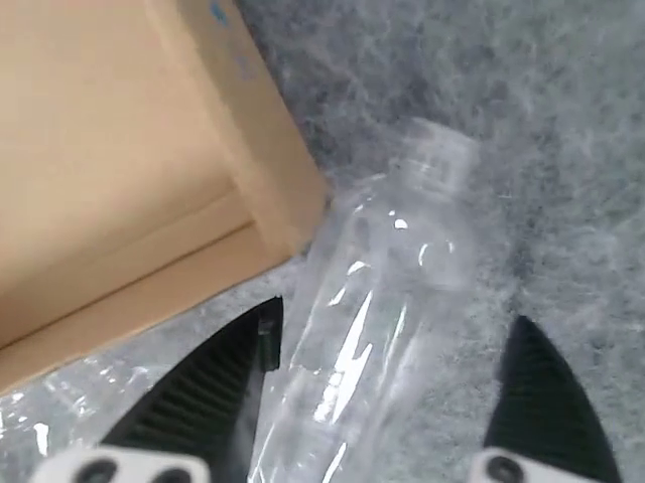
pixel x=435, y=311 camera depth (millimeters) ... 148
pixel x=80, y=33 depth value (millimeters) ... 134
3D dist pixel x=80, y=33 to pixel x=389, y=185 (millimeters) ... 102
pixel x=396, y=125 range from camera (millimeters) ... 131
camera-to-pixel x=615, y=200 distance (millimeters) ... 132
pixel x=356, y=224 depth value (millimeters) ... 142
